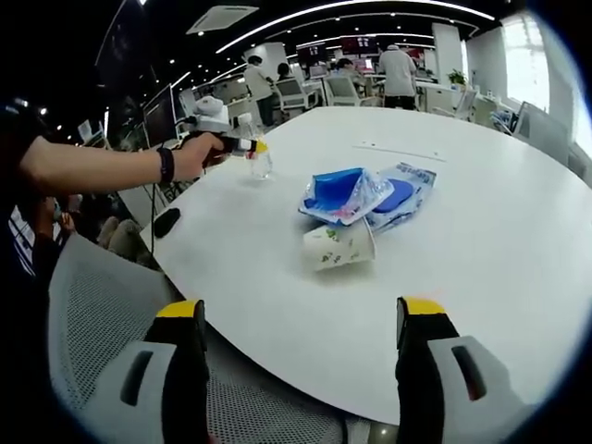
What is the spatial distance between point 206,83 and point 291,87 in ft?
11.25

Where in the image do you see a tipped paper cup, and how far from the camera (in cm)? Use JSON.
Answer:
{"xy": [339, 246], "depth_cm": 22.7}

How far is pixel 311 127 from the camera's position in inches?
30.15

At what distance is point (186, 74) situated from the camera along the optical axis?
3.69 metres

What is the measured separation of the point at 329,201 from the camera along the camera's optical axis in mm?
284

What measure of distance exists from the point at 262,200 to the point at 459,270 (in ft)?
1.29

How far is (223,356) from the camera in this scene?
0.619ft

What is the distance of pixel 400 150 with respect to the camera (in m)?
0.47

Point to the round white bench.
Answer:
(481, 240)

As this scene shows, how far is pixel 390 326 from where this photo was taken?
181mm

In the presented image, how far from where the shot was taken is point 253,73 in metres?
2.65

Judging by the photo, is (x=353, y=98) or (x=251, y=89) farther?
(x=251, y=89)

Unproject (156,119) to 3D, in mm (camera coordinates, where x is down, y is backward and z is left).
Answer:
(-412, -579, 594)

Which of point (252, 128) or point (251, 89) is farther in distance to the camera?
point (251, 89)

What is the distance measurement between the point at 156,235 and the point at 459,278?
2.060ft

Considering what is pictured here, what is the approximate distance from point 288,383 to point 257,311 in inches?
4.14

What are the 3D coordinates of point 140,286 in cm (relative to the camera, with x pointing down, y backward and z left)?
(11.1, -22.7, 26.0)

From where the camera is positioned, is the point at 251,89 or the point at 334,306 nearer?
the point at 334,306

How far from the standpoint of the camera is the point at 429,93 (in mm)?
1846
